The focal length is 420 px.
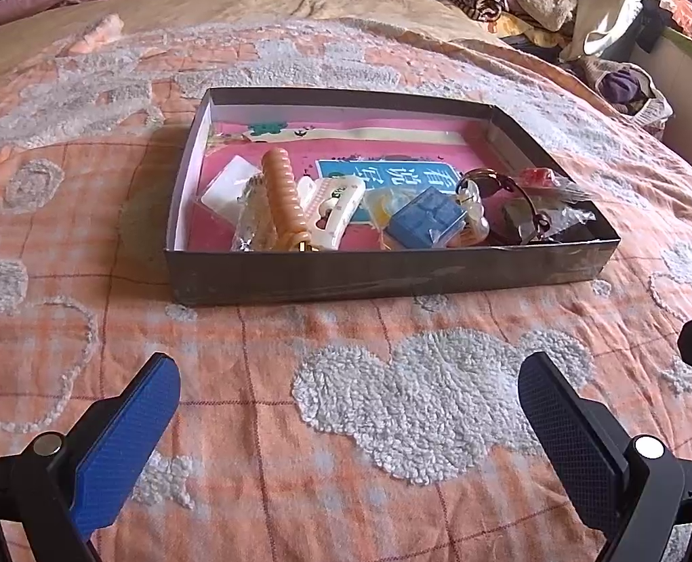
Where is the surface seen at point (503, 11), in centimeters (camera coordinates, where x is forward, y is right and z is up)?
(137.6, 66.1, 109.9)

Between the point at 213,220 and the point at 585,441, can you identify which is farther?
the point at 213,220

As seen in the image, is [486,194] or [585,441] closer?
[585,441]

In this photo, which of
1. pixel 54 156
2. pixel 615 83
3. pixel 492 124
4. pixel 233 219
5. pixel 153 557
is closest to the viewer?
pixel 153 557

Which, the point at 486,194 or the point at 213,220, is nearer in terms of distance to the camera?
the point at 213,220

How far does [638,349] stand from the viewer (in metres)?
0.240

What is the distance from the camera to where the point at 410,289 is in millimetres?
243

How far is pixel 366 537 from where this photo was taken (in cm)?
15.4

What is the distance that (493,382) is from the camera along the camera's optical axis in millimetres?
218

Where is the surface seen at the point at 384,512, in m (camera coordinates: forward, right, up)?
(0.163, 0.017, -0.102)

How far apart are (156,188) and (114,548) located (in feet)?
0.803

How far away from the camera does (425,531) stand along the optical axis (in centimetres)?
15.8

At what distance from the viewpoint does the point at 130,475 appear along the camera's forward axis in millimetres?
78

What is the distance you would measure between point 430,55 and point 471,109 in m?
0.333

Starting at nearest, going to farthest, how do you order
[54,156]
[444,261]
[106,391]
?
[106,391], [444,261], [54,156]

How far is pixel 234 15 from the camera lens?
2.409 ft

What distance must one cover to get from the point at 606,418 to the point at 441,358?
0.491 feet

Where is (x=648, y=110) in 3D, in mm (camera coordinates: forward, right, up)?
(1172, 1151, 616)

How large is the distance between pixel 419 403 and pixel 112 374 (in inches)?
6.10

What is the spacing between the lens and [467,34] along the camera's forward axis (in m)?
0.844

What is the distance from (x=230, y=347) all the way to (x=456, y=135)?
1.069 feet

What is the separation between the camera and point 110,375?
0.594 ft

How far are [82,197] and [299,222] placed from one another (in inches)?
7.32
